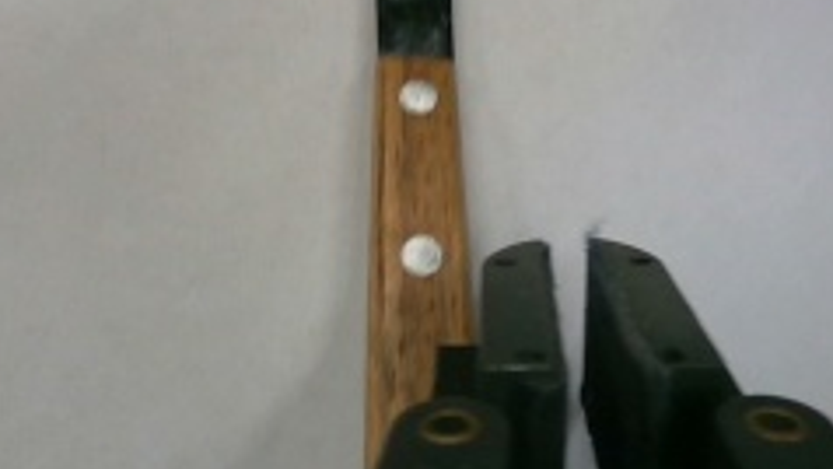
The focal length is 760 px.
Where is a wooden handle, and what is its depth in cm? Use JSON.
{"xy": [418, 299], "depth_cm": 9.5}
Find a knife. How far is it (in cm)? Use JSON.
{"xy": [418, 218], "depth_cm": 10.0}
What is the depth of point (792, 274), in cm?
13.0
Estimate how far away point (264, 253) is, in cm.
11.4
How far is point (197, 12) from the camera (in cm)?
13.0
